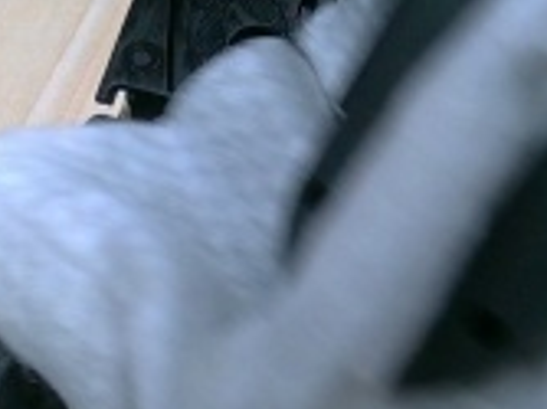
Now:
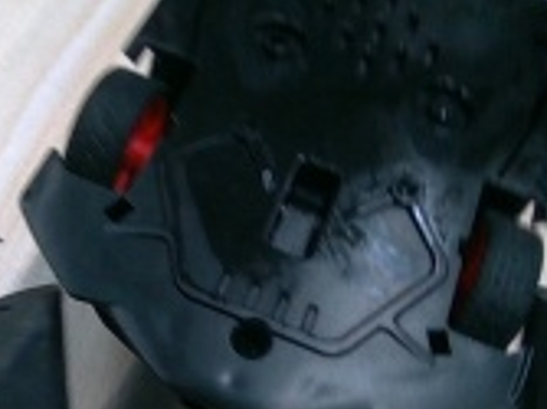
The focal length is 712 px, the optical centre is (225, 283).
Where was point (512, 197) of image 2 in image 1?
moved
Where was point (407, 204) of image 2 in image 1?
moved
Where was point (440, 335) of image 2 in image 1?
moved
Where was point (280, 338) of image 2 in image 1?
moved
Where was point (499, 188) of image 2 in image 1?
moved
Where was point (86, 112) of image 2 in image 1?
moved
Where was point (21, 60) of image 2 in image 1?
[8, 101]
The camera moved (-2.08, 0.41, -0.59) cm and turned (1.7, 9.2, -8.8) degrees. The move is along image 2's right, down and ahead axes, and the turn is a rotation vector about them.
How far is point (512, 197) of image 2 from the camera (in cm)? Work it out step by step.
Match in image 1: it moved, so can't triangulate
Depth ≈ 8.7 cm
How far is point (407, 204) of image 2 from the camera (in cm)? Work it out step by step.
Match in image 1: it moved, so can't triangulate
Depth ≈ 8.4 cm
